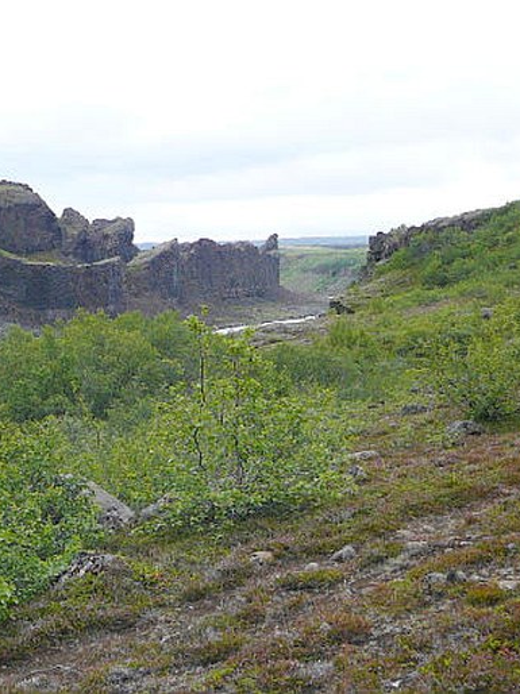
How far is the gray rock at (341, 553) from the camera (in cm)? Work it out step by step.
Edge pixels: (330, 561), (355, 548)
Actual span ≈ 35.5 cm
Span in the image = √((355 - 330)² + (561 - 548)²) = 28 px
Focal length ≈ 780 px
Depth = focal length × actual span / span in the image = 780 × 35.5 / 28 = 988.9 cm
